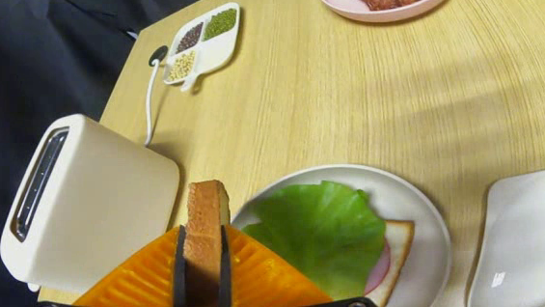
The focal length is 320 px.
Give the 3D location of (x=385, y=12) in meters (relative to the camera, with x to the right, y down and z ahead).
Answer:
(0.124, -0.156, 0.281)

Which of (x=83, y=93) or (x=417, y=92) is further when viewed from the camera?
(x=83, y=93)

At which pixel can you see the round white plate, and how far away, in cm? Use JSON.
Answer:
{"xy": [425, 213], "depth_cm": 19.9}

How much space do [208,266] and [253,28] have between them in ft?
1.394

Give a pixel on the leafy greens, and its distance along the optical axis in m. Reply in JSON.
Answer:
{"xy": [325, 229], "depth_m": 0.241}

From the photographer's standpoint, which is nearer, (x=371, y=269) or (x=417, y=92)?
(x=371, y=269)

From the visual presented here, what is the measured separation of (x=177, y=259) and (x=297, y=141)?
0.225 m

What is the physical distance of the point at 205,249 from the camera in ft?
0.413

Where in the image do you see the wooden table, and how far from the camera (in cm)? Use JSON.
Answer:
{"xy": [446, 79], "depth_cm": 25.3}

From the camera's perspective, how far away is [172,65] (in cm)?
51.0

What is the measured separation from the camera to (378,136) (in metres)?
0.276

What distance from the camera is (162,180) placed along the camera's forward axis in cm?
34.3

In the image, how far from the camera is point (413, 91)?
27.0 centimetres

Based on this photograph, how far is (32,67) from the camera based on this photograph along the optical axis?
0.723m

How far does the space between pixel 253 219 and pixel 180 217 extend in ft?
0.383

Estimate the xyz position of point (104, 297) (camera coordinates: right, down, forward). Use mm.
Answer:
(-49, 56, 82)

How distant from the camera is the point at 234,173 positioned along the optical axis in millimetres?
352

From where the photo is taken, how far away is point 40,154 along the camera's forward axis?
0.955 feet

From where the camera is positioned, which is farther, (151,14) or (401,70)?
(151,14)

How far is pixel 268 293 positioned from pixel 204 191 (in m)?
0.077

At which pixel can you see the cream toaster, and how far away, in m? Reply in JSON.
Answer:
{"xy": [93, 205], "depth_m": 0.262}
